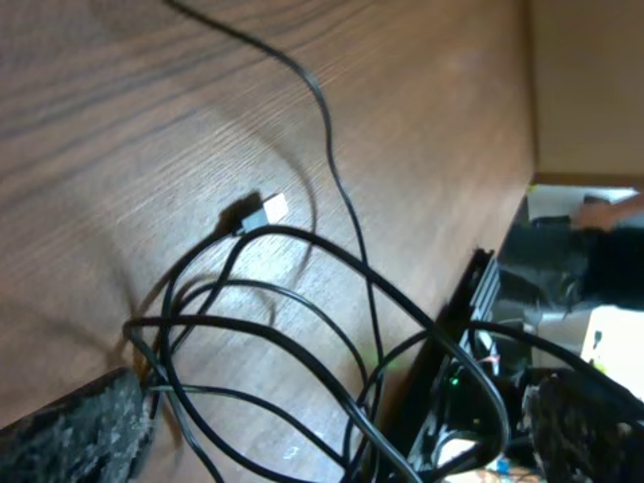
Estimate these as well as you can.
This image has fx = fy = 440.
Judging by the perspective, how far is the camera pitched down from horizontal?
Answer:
38°
